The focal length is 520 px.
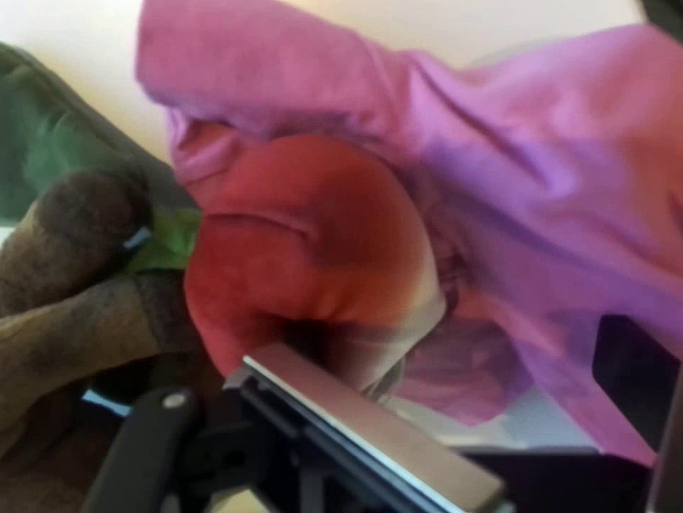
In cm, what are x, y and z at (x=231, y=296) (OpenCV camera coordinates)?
(-2.6, 0.9, 12.6)

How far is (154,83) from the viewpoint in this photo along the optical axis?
0.155 metres

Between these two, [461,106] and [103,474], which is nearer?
[103,474]

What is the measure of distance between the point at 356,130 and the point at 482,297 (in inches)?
2.70

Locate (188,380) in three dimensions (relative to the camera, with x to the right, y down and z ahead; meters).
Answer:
(-0.045, 0.036, 0.154)

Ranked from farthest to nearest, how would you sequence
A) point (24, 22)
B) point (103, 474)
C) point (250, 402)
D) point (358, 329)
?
point (24, 22) → point (358, 329) → point (250, 402) → point (103, 474)

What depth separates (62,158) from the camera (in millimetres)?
159

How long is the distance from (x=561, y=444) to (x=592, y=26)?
15.6 cm

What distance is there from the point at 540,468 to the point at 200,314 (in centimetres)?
8.2

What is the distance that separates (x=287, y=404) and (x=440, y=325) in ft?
0.281

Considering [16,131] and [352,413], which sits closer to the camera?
[352,413]

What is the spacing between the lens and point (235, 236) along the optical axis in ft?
0.415

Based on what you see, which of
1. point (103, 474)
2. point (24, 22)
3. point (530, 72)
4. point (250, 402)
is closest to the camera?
point (103, 474)

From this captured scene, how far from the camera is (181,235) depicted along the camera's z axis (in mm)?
141

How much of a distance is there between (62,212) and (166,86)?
4.7 cm

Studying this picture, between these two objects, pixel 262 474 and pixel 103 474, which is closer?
pixel 103 474

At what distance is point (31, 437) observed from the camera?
5.70 inches

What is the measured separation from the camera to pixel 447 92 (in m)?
0.157

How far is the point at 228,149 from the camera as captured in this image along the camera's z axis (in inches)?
7.06

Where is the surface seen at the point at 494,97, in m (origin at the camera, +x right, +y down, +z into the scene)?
(0.045, -0.046, 0.151)

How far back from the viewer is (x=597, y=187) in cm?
14.1

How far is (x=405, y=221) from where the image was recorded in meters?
0.133

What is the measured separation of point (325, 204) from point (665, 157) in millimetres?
95
